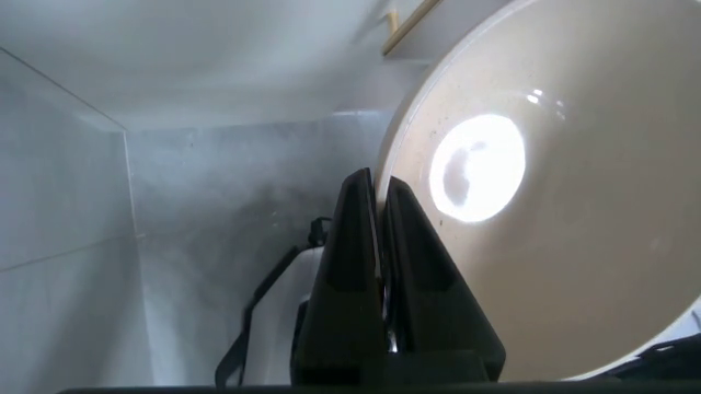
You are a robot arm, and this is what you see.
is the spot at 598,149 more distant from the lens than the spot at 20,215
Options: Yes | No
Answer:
No
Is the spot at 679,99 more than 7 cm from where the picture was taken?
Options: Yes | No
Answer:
Yes
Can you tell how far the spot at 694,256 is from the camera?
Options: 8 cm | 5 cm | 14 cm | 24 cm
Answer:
14 cm
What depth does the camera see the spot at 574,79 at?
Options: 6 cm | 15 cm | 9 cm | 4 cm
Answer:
15 cm
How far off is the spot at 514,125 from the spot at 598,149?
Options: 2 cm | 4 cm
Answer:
4 cm
